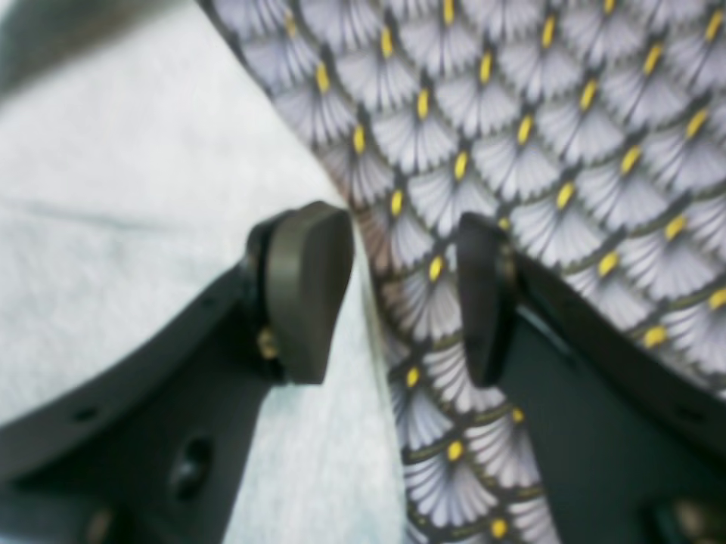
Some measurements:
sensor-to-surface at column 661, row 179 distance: 5.6 inches
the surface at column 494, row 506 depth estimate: 5.5 inches
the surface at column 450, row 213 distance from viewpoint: 5.9 inches
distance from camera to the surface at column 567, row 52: 6.0 inches
